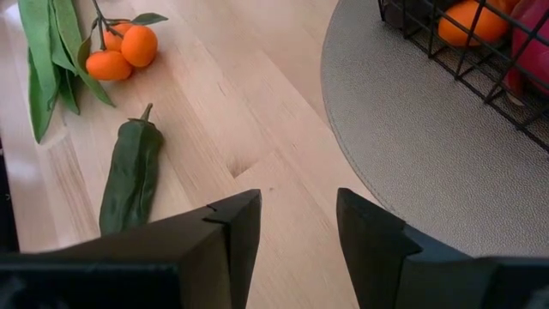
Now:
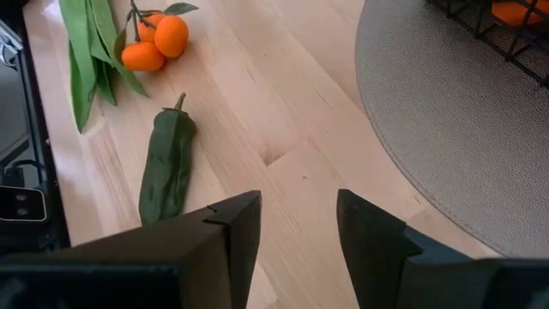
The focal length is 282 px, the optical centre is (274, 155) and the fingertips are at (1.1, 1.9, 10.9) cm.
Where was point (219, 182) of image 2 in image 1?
[186, 195]
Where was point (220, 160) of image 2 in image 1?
[187, 171]
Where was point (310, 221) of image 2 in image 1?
[277, 232]
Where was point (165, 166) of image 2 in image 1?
[129, 178]
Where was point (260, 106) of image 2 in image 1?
[228, 118]
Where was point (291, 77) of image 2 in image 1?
[260, 91]
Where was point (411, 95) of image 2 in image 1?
[372, 109]
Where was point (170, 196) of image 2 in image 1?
[133, 210]
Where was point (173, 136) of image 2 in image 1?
[139, 148]
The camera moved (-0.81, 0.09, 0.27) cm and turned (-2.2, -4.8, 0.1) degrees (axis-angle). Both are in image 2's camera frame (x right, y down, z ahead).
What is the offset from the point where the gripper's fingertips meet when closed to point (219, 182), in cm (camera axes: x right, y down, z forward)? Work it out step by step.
Match in image 1: (186, 195)
Lens distortion: small
Corrected for the turn = (186, 195) rotated by (2.2, 4.8, -0.1) degrees = (212, 183)
Disparity in x = 212 − 219 = -7 px, too small to triangulate
Depth ≈ 27.0 cm
Right of the camera = (x − centre x) × depth / focal length = (219 − 274) × 27.0 / 282 = -5.3 cm
Down from the camera = (y − centre y) × depth / focal length = (182 − 155) × 27.0 / 282 = 2.6 cm
From the fingertips = (right, down, depth) − fingertips = (-5.3, 2.6, 27.0) − (1.1, 1.9, 10.9) = (-6.4, 0.7, 16.1) cm
Between the fingers? no
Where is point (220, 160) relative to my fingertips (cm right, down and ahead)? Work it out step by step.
Match in image 1: (187, 171)
Lens distortion: small
Corrected for the turn = (187, 171) rotated by (2.2, 4.8, -0.1) degrees = (212, 160)
Disparity in x = 212 − 220 = -8 px, too small to triangulate
Depth ≈ 27.6 cm
Right of the camera = (x − centre x) × depth / focal length = (220 − 274) × 27.6 / 282 = -5.3 cm
Down from the camera = (y − centre y) × depth / focal length = (160 − 155) × 27.6 / 282 = 0.5 cm
From the fingertips = (right, down, depth) − fingertips = (-5.3, 0.5, 27.6) − (1.1, 1.9, 10.9) = (-6.4, -1.4, 16.7) cm
Between the fingers? no
